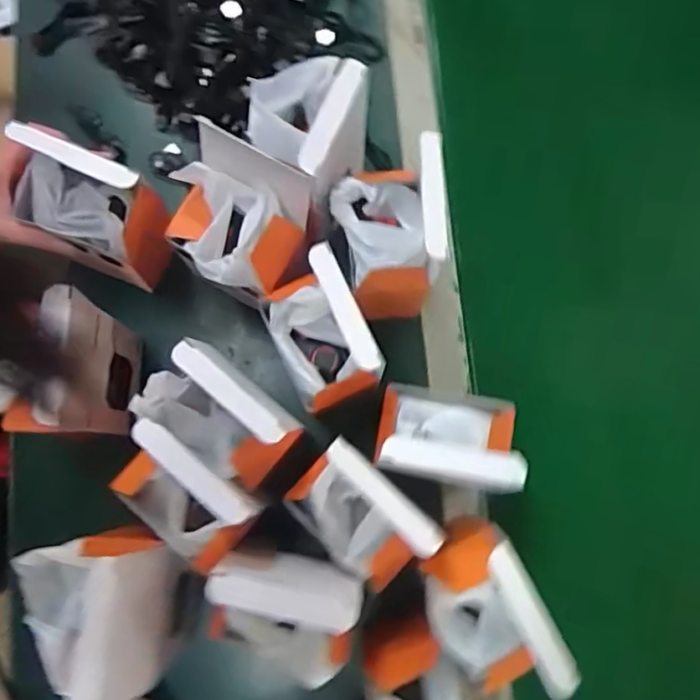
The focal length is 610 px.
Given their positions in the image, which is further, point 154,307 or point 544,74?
point 544,74

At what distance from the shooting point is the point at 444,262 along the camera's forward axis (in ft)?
1.400

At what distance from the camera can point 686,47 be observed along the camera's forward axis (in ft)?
2.502

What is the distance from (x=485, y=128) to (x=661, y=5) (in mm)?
301

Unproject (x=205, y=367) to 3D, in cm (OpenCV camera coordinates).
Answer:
(-9.7, 1.1, 40.7)

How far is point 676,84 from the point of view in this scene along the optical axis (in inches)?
31.37

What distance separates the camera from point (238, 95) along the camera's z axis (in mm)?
582

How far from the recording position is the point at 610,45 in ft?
2.635

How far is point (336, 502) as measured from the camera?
0.423 m

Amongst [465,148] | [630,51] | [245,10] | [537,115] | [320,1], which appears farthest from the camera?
[465,148]

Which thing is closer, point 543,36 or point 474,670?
point 474,670

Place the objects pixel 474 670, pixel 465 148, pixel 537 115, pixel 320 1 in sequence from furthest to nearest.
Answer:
pixel 465 148 > pixel 537 115 > pixel 320 1 > pixel 474 670

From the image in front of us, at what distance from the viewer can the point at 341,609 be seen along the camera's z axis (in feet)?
1.251

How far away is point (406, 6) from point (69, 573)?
2.067 feet

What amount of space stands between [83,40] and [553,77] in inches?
24.35

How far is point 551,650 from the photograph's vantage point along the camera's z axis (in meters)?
0.374

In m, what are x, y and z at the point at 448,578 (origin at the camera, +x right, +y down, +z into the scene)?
(0.069, 0.161, 0.429)

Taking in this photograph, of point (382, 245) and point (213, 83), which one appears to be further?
point (213, 83)

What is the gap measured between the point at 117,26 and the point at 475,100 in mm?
554

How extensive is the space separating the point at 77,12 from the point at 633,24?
66.1 cm

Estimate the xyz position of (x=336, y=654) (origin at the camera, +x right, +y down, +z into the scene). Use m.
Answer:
(-0.010, 0.211, 0.422)

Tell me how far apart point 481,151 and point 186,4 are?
57.6 cm

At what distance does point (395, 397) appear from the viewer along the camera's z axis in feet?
1.432
